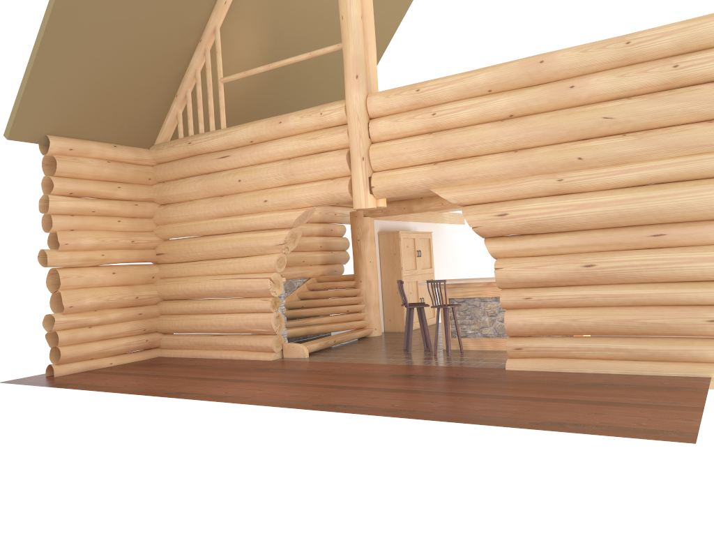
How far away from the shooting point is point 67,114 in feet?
36.9

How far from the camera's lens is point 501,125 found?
904 centimetres

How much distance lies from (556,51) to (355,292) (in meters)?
7.25

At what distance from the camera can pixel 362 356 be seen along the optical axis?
37.0 ft

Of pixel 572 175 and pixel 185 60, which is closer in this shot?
pixel 572 175

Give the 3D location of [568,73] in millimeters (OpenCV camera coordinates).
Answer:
(2949, -2706, 8616)

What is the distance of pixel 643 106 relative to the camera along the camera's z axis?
8.01 meters

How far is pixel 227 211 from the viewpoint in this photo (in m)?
12.0

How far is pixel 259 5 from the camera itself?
505 inches

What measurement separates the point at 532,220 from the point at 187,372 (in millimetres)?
6280

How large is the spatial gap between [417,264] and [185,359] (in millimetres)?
6085

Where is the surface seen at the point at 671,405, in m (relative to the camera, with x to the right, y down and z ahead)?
(3.26, 1.43, 6.43)

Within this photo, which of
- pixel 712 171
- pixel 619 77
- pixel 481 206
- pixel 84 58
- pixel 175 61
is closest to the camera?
pixel 712 171

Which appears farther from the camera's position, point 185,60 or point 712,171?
point 185,60

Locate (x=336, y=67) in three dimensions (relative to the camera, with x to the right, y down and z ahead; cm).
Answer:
(-53, -514, 1587)

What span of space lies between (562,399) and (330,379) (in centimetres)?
348

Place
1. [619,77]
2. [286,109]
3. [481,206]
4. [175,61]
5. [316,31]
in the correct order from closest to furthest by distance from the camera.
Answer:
[619,77] < [481,206] < [175,61] < [316,31] < [286,109]

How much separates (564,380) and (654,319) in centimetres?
140

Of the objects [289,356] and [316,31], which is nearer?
[289,356]

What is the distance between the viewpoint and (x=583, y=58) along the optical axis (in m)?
8.42

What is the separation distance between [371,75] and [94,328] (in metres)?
7.04

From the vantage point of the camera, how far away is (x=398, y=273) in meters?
14.7

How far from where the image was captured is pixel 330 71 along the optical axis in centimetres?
1579
